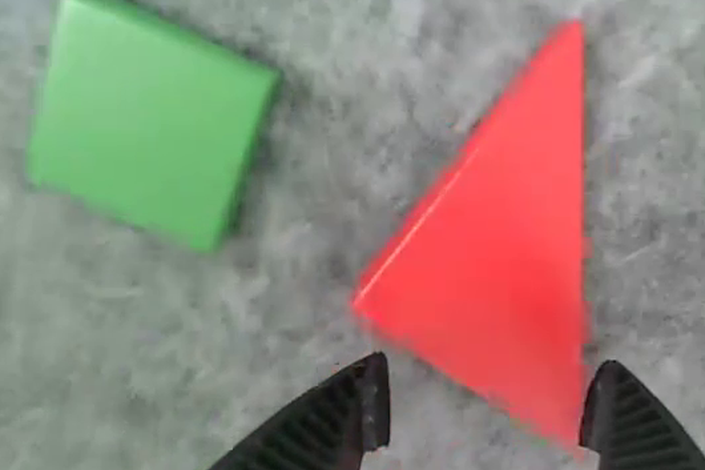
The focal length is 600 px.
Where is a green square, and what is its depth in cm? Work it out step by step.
Pixel: (145, 120)
Endpoints: (106, 212), (179, 30)
Size in the image = sqrt((179 - 106)^2 + (212 - 30)^2) = 196 px
Physical size ≈ 3.7 cm
Depth = focal length * physical size / size in the image = 600 * 3.7 / 196 = 11.3 cm
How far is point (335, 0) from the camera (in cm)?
11.2
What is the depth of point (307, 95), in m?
0.118
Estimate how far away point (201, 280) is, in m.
0.131
